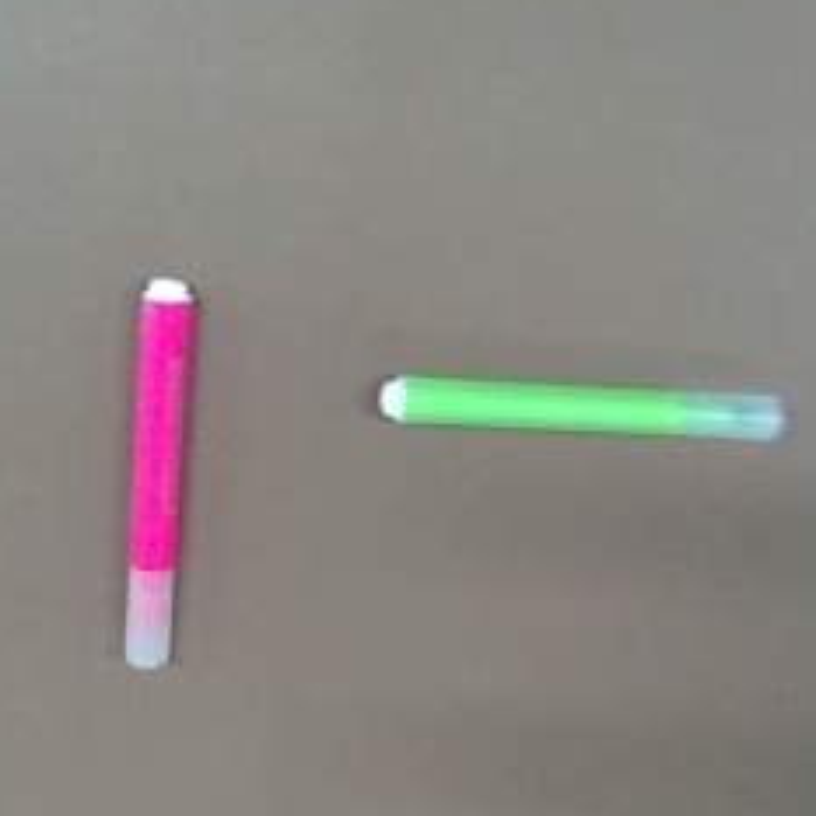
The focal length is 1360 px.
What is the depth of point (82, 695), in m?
0.487
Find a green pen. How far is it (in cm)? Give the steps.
Location: (485, 404)
Edges: (379, 398), (781, 417)
Apparent size = √((781 − 379)² + (417 − 398)²) = 402 px
Physical size ≈ 13.7 cm
Distance from the camera = focal length × physical size ÷ apparent size = 1360 × 13.7 ÷ 402 = 46.3 cm
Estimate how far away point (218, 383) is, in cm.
45.5
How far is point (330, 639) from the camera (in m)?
0.481
